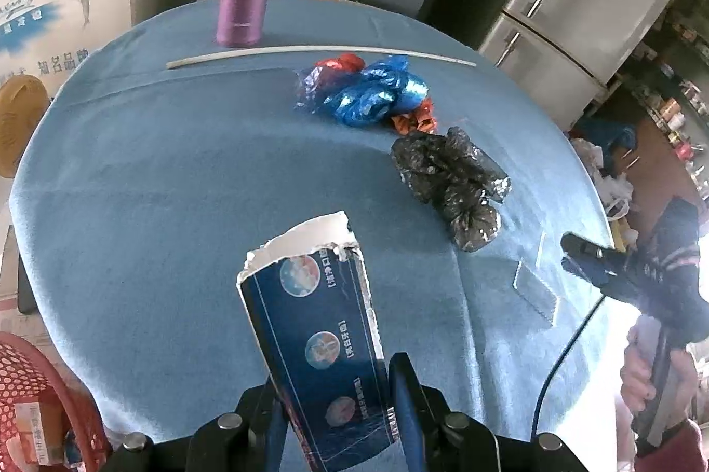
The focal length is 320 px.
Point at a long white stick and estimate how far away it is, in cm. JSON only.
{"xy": [297, 49], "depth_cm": 34.1}
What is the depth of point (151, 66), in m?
0.27
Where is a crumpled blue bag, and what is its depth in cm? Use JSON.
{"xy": [376, 90], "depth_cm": 26.5}
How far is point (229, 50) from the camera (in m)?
0.31
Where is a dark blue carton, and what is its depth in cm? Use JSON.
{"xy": [319, 339], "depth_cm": 9.2}
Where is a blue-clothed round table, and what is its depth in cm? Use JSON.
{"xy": [158, 235], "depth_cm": 19.7}
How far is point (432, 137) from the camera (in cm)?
25.8
